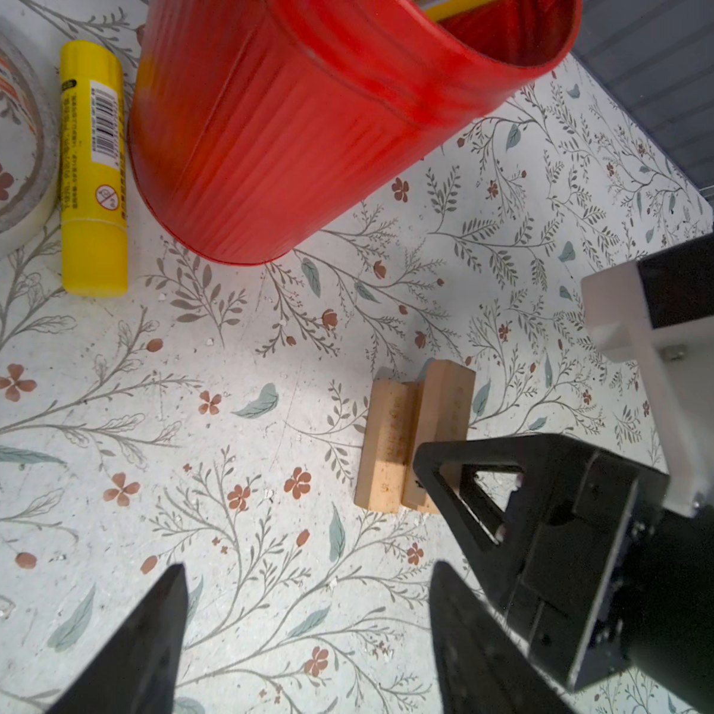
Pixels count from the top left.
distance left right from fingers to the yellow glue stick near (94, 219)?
I'd say 9 cm to the left.
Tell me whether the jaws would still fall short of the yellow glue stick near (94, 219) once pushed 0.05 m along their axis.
yes
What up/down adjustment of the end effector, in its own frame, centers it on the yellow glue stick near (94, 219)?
Shift 6 cm up.
